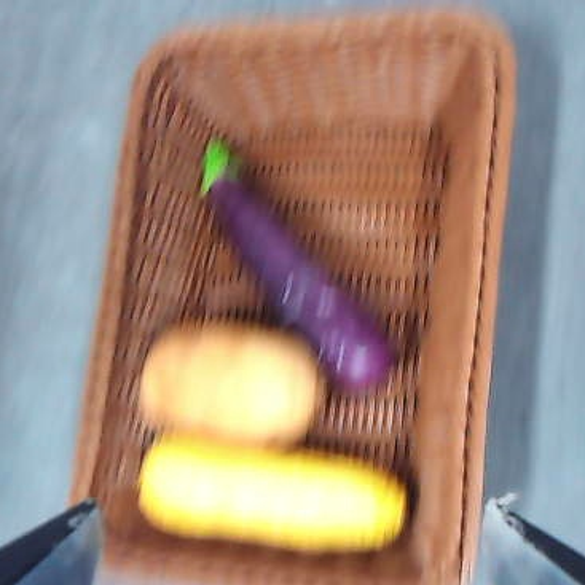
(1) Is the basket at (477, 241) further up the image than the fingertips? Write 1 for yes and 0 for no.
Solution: 1.
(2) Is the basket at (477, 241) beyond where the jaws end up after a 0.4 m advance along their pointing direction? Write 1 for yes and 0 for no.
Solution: 0
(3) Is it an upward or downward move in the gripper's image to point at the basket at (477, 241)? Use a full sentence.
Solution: In the gripper's camera frame, the direction toward the basket at (477, 241) is up.
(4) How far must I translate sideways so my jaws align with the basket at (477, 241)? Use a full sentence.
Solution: Seen from the wrist camera, the basket at (477, 241) is offset from the fingertips by 0.078 m right.
